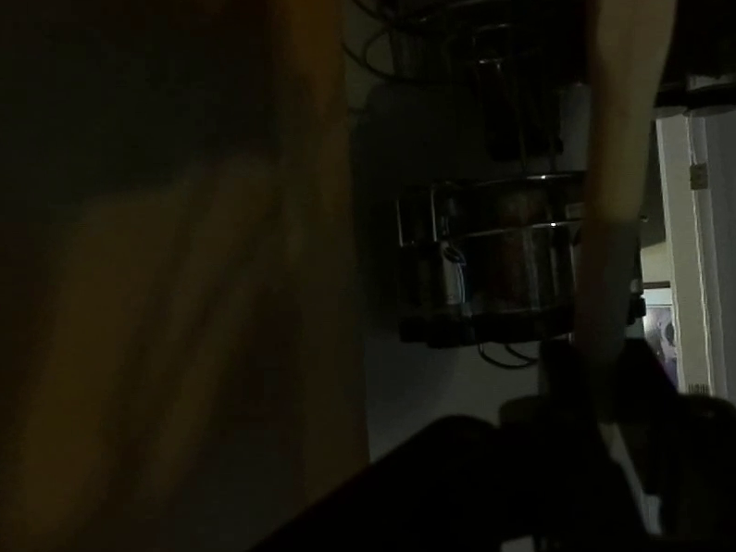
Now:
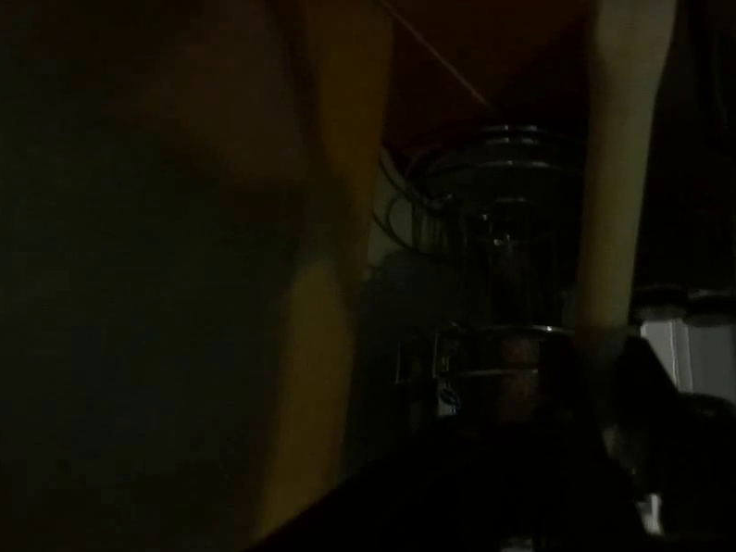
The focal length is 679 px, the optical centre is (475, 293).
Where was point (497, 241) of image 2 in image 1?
[483, 61]
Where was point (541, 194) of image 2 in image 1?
[523, 17]
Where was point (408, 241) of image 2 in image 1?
[390, 70]
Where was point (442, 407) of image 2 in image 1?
[447, 266]
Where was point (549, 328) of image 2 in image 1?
[544, 174]
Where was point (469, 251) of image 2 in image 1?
[456, 70]
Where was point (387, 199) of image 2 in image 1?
[360, 29]
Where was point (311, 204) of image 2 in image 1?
[284, 132]
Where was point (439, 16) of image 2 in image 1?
out of view
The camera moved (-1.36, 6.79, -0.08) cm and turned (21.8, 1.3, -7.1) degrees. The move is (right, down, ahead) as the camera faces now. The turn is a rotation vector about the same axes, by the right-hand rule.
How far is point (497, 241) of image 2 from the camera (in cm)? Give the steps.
In image 1: (483, 61)
Lens distortion: small
With the camera's turn undone = (483, 61) rotated by (-21.8, -1.3, 7.1) degrees = (479, 329)
Disparity in y = 329 − 241 = 88 px
Pixels from centre = 329 − 293 = 36 px
Depth = (focal length × move down − pixels from centre × move ahead) ÷ disparity = (679 × 6.79 − 36 × (-0.08)) ÷ 88 = (4610.41 − (-2.88)) ÷ 88 = 4613.29 ÷ 88 = 52.4 cm
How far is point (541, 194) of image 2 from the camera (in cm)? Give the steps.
In image 1: (523, 17)
Lens distortion: small
With the camera's turn undone = (523, 17) rotated by (-21.8, -1.3, 7.1) degrees = (520, 295)
Disparity in y = 295 − 194 = 101 px
Pixels from centre = 295 − 293 = 2 px
Depth = (focal length × move down − pixels from centre × move ahead) ÷ disparity = (679 × 6.79 − 2 × (-0.08)) ÷ 101 = (4610.41 − (-0.16)) ÷ 101 = 4610.57 ÷ 101 = 45.6 cm
